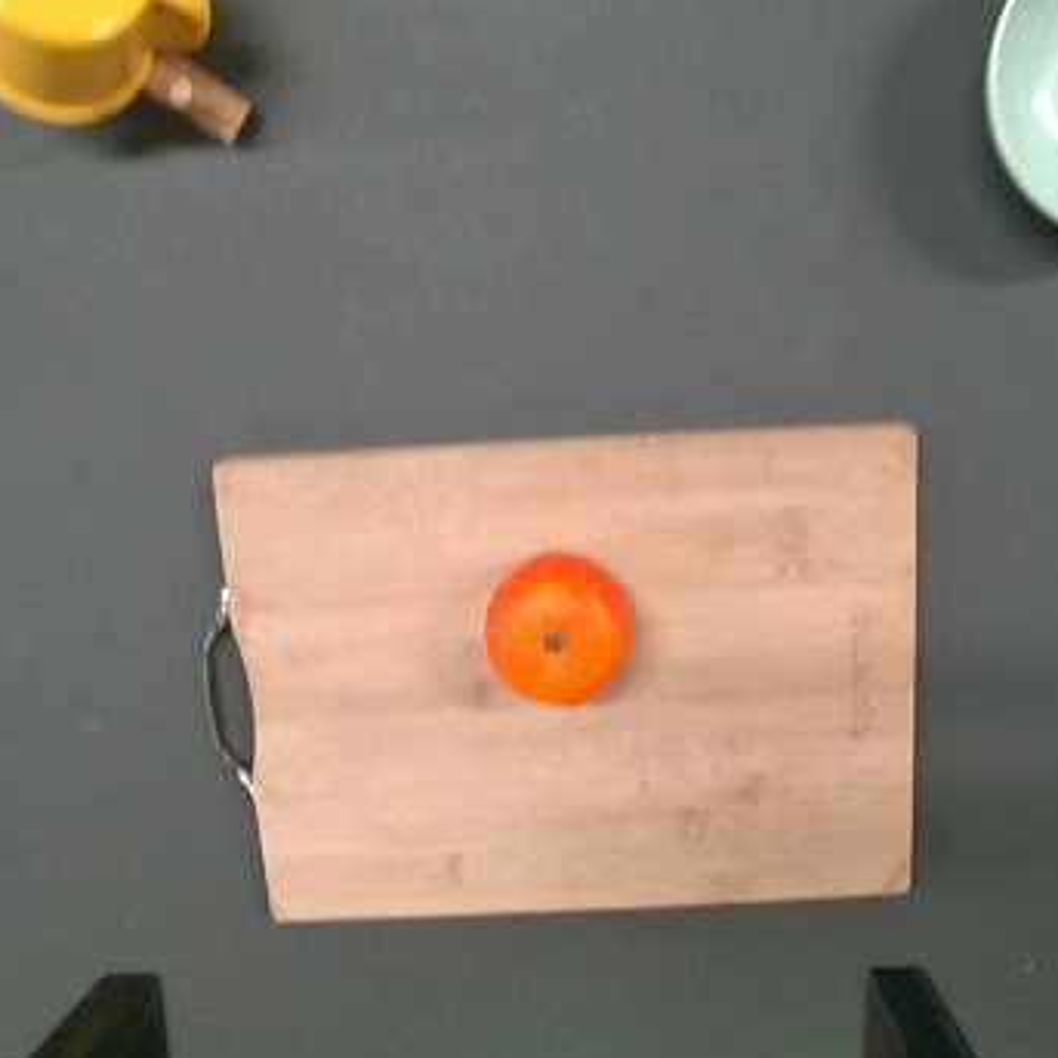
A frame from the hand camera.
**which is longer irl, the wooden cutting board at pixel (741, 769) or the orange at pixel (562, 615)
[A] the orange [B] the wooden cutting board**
B

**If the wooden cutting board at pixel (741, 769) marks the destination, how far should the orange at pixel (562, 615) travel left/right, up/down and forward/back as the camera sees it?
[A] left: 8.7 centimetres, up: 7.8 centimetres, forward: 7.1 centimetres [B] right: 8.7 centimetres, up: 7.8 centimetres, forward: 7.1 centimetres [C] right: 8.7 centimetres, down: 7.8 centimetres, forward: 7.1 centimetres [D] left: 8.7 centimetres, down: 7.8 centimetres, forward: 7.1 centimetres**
C

